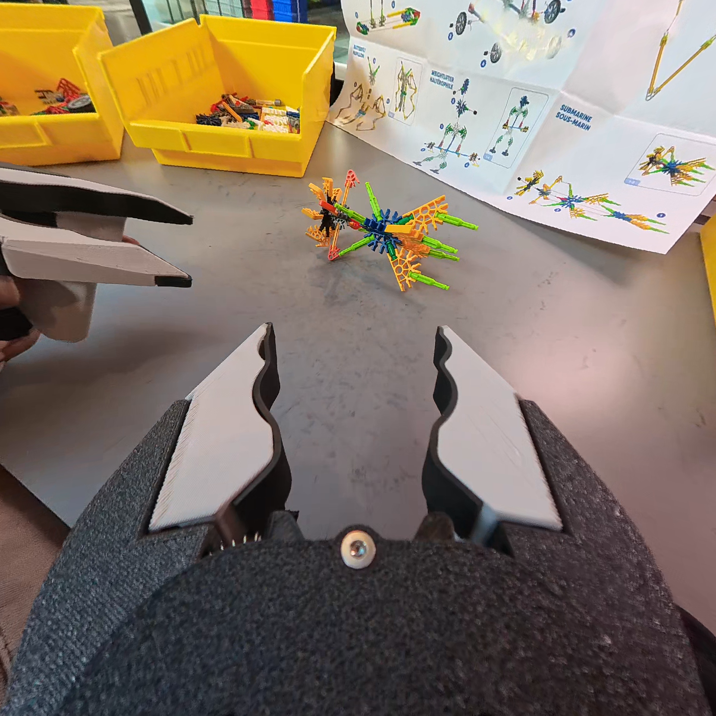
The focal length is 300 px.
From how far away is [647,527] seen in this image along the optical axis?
0.558 feet

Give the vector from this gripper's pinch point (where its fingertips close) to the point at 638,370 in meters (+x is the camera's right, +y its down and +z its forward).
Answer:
(0.220, 0.025, 0.083)

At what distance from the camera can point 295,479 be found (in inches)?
6.92

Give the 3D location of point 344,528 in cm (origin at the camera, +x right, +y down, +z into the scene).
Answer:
(-0.7, 9.1, 16.0)

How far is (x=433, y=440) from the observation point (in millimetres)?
78

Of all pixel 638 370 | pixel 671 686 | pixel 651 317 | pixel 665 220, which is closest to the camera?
pixel 671 686

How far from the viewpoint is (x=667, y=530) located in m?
0.170

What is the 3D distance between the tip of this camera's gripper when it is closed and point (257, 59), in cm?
61.0

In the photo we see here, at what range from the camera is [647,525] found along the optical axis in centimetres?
17.1

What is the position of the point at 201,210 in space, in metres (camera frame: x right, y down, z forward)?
(-0.175, -0.165, 0.335)

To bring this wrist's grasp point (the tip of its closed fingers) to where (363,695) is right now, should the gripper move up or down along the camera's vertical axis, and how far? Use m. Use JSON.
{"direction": "down", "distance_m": 0.057}

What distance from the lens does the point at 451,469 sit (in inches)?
2.75

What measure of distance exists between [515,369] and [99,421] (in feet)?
0.946

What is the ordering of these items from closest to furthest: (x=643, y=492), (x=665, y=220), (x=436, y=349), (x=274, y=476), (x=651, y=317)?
(x=274, y=476)
(x=436, y=349)
(x=643, y=492)
(x=651, y=317)
(x=665, y=220)

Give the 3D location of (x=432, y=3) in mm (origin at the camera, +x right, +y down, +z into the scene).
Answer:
(91, -433, 367)

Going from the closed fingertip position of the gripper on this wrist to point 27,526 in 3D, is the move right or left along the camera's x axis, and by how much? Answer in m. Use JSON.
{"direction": "left", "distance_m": 0.168}

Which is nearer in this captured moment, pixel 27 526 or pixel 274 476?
pixel 274 476

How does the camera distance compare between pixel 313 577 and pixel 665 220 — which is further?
pixel 665 220

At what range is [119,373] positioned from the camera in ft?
0.688

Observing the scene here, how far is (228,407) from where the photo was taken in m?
0.087

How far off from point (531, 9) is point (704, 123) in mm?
213

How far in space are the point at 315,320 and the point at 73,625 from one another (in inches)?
8.48

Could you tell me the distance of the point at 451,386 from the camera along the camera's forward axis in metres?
0.097

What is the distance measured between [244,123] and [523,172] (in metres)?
0.409

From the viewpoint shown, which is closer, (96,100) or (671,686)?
(671,686)

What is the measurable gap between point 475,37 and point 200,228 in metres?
0.390

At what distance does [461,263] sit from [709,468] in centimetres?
23.3
